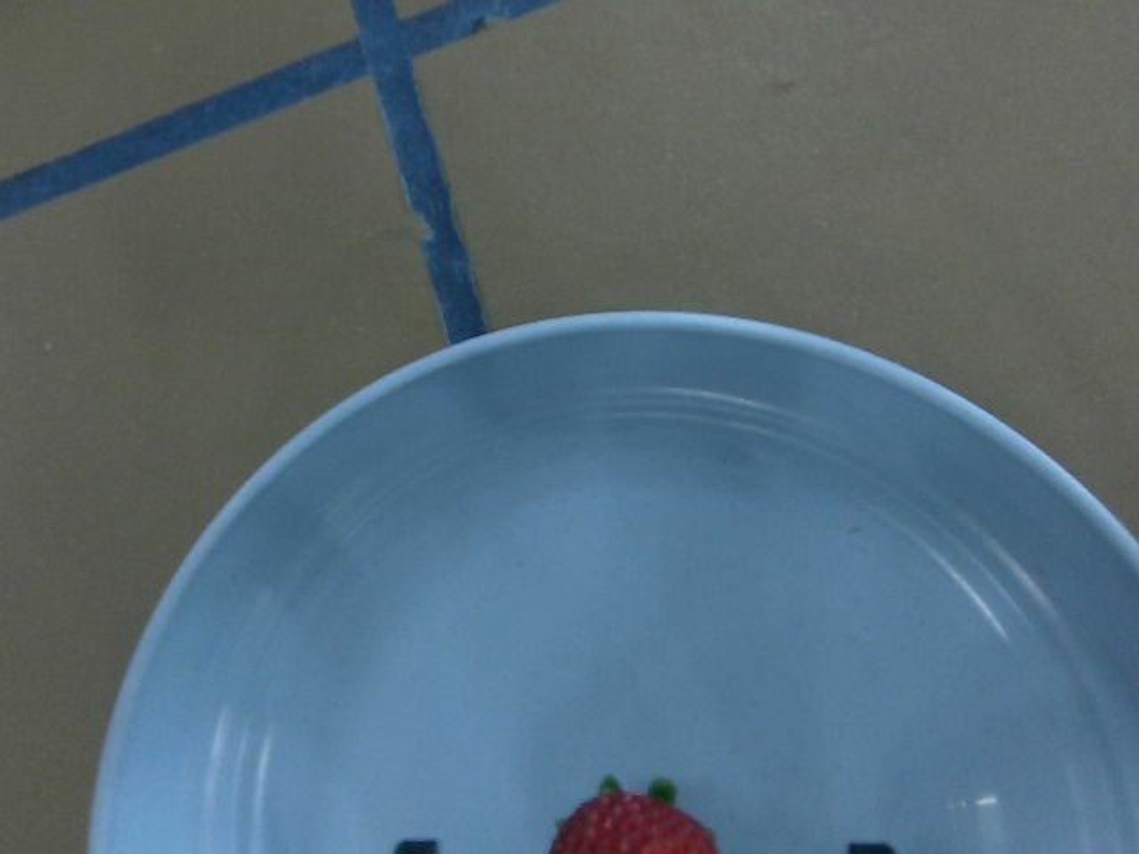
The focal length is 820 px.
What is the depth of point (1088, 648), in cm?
14.5
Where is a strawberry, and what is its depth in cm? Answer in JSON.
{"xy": [618, 822], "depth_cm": 15.1}
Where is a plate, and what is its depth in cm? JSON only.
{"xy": [725, 555], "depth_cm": 16.0}
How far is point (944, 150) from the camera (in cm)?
16.6
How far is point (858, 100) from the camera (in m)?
0.17
